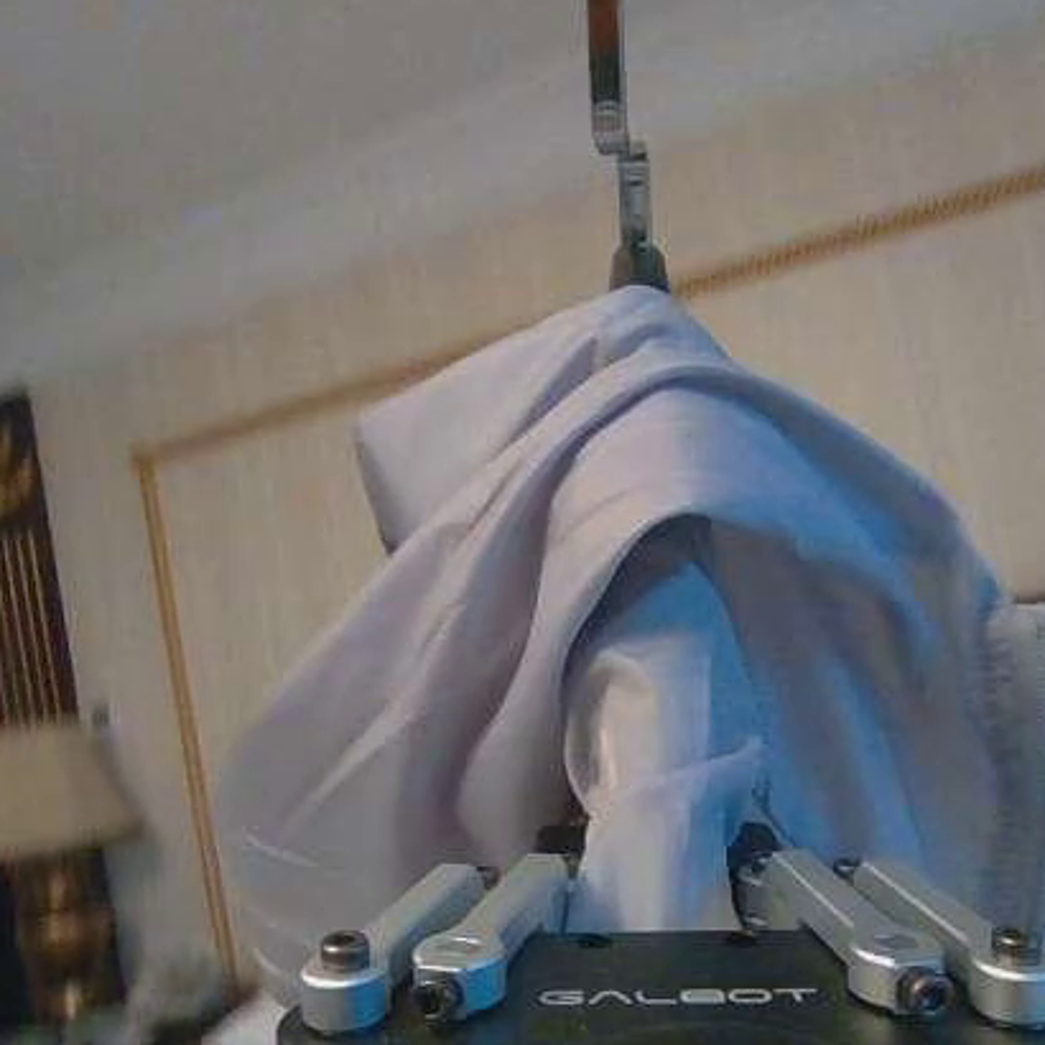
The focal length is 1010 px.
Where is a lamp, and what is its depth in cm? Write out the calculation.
Pixel: (47, 804)
Opposite edges: (27, 974), (58, 719)
Apparent span = √((58 − 27)² + (974 − 719)²) = 257 px
Actual span ≈ 63.7 cm
Distance = focal length × actual span / apparent span = 1010 × 63.7 / 257 = 250.3 cm
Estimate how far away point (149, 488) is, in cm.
266.4
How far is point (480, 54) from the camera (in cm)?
210.4
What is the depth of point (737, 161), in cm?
210.2
